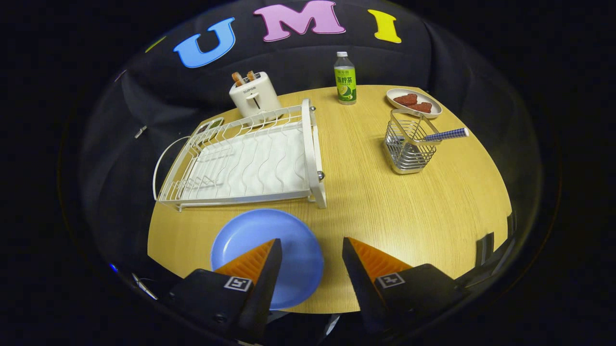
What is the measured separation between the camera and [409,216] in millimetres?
210

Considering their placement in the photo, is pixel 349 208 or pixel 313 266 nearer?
pixel 313 266

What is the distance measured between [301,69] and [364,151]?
1.732ft

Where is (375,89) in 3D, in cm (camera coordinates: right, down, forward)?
(24.0, -39.5, 47.5)

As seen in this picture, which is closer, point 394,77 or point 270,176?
point 270,176

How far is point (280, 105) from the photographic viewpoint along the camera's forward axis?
1.377 feet

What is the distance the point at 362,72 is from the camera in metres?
0.528

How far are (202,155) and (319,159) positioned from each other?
0.363 meters

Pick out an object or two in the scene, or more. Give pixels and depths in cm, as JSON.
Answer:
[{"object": "small oval dish", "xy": [414, 102], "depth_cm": 37.3}, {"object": "green-labelled bottle", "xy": [345, 79], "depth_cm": 34.3}, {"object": "round wooden bench", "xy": [433, 211], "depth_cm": 20.3}, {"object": "white toaster", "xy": [254, 96], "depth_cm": 32.5}]

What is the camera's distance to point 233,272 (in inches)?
3.18

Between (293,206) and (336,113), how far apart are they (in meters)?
0.323

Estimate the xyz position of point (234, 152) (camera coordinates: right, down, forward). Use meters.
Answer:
(-0.202, -0.082, 0.369)

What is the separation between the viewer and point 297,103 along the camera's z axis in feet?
1.586

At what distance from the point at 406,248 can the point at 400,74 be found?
0.858 m

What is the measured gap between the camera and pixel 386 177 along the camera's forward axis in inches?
10.33

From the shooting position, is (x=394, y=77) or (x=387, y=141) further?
(x=394, y=77)

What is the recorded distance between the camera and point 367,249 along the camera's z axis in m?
0.115

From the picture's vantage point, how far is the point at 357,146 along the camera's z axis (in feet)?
1.051
